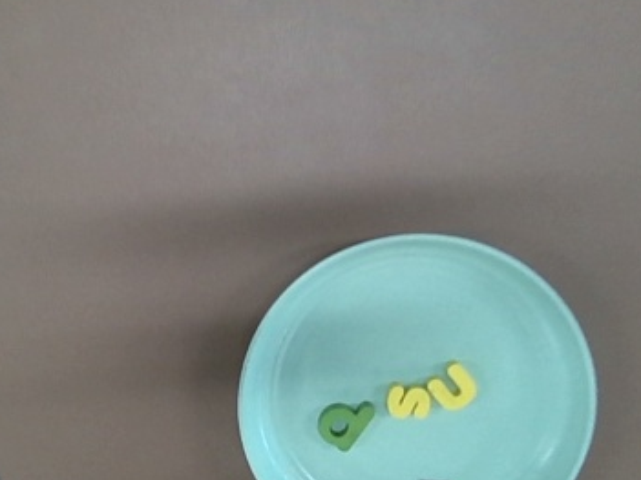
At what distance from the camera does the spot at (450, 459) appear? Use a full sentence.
The spot at (450, 459) has a depth from the camera of 0.427 m.
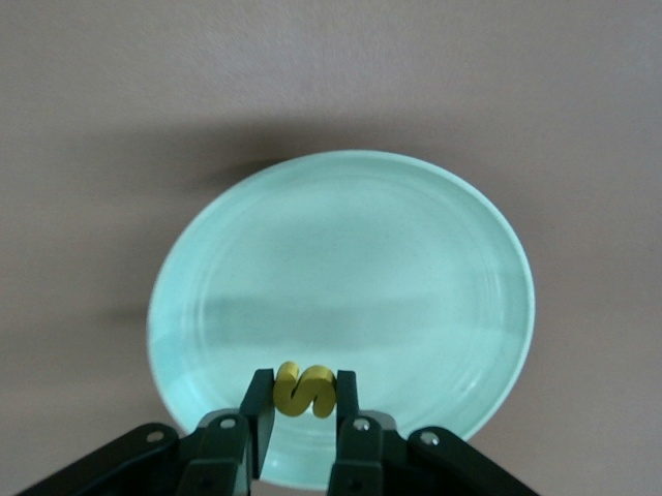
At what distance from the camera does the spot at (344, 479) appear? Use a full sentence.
The spot at (344, 479) has a depth from the camera of 0.088 m.
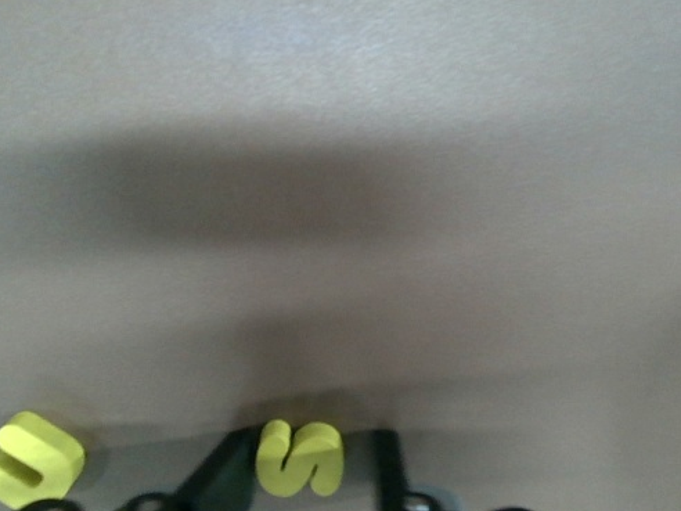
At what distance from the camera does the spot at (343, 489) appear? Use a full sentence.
The spot at (343, 489) has a depth from the camera of 0.157 m.
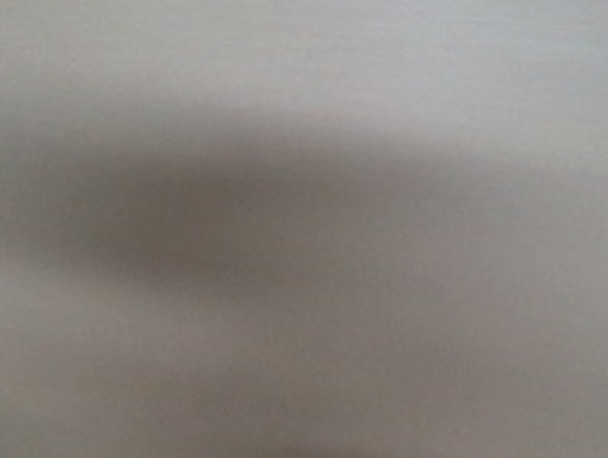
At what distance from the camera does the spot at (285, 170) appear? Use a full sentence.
The spot at (285, 170) has a depth from the camera of 0.211 m.
